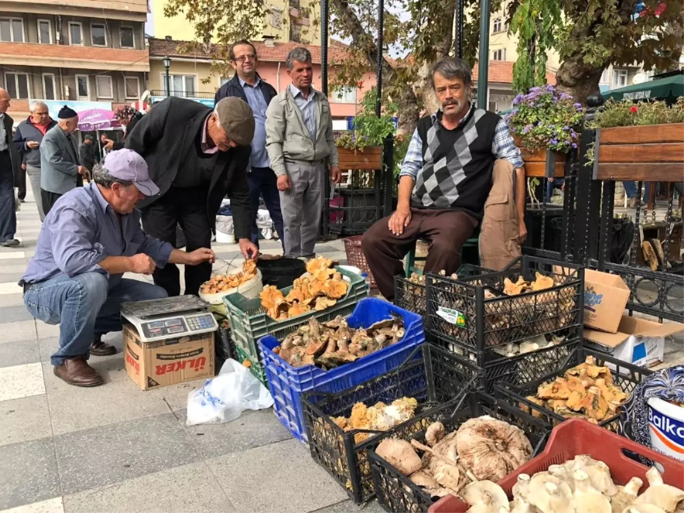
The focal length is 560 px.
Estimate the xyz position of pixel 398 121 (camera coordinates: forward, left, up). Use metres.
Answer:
(10.32, -1.05, 2.50)

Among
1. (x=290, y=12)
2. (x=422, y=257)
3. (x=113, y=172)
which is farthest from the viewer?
(x=290, y=12)

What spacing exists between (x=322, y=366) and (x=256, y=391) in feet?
2.06

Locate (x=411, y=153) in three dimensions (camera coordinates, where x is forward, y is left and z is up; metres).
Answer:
(4.21, -0.52, 0.77)

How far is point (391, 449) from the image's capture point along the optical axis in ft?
7.07

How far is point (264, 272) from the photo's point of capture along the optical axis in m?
4.21

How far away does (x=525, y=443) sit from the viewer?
2.17 m

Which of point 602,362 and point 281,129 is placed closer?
point 602,362

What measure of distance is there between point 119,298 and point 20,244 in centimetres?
578

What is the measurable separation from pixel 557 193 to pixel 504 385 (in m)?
6.47

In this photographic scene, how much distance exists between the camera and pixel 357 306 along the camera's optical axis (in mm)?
3326

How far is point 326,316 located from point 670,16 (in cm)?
662

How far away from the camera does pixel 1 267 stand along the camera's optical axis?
6.74 metres

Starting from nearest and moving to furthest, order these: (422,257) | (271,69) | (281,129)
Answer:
(422,257)
(281,129)
(271,69)

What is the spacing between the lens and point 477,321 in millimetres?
2727

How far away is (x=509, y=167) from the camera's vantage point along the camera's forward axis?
3811mm

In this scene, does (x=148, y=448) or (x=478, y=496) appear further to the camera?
(x=148, y=448)

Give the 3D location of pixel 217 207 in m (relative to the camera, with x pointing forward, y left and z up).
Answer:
(4.45, 0.99, 0.39)

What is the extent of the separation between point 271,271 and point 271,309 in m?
0.96

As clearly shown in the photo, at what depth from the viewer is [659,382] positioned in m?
2.11

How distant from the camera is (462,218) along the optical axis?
379 centimetres

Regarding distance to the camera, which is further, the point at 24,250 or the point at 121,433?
the point at 24,250

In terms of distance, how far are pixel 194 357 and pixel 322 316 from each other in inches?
33.1
